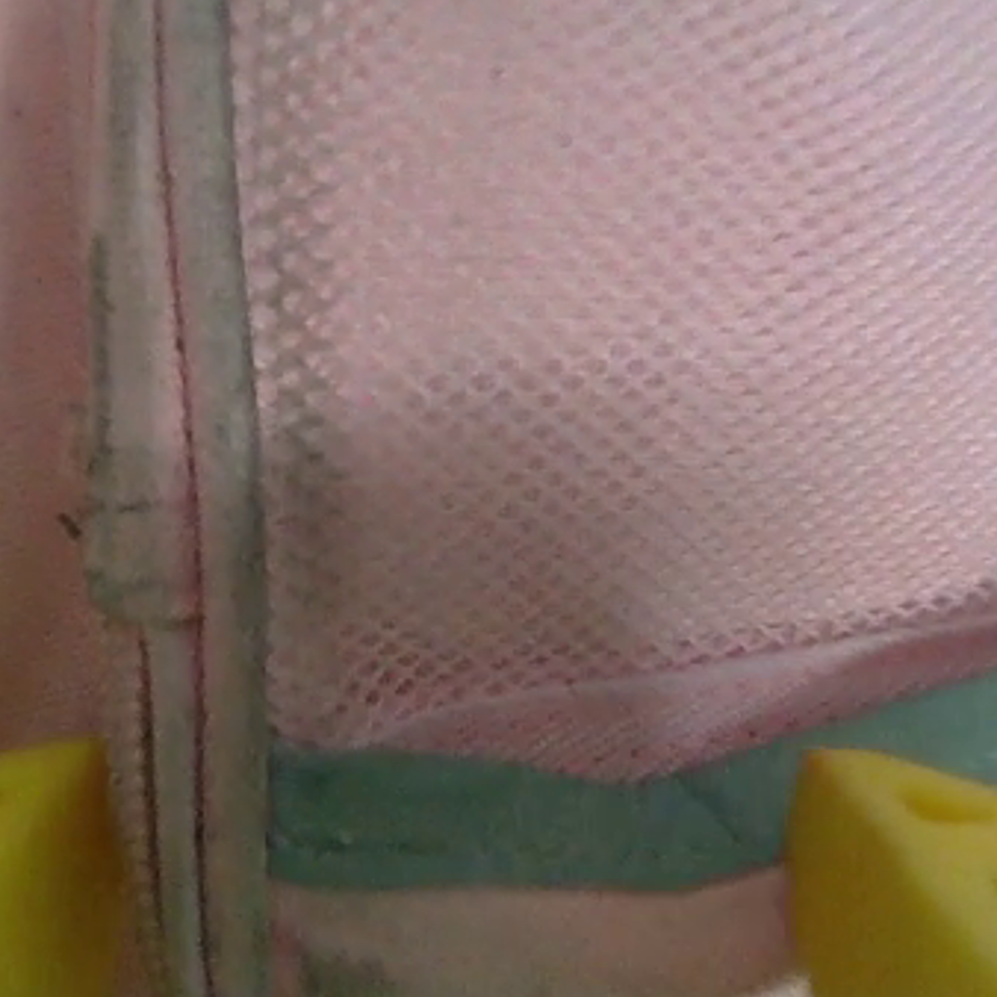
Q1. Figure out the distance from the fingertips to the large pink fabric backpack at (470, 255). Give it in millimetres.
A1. About 45 millimetres from the large pink fabric backpack at (470, 255).

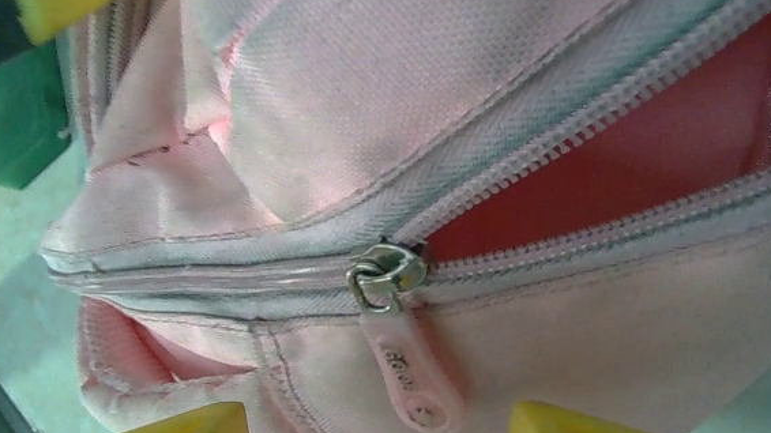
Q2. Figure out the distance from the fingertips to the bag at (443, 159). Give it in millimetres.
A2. About 49 millimetres from the bag at (443, 159).

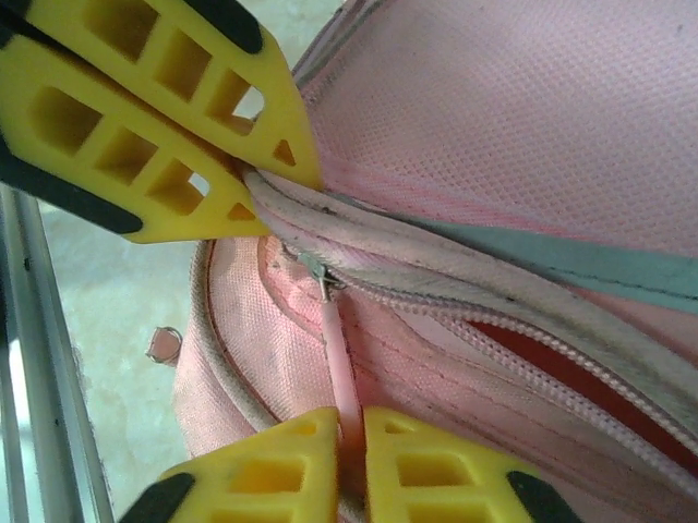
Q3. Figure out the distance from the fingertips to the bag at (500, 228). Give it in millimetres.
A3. About 55 millimetres from the bag at (500, 228).

